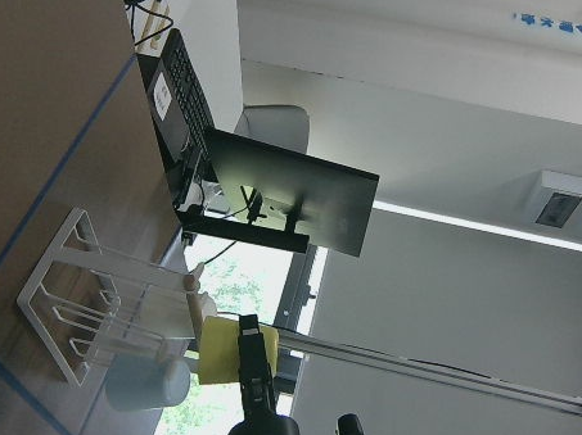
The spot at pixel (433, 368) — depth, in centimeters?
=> 132.4
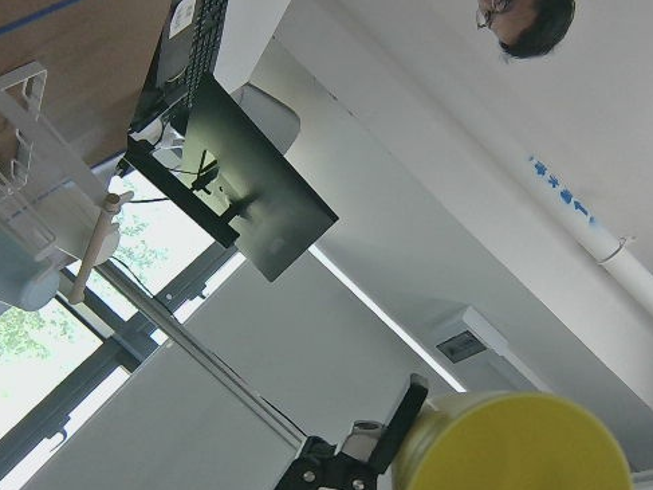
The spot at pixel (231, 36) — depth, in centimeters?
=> 140.6
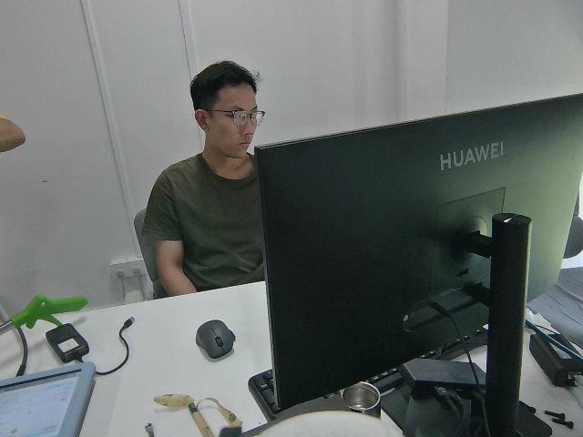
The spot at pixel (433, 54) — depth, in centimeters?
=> 164.7
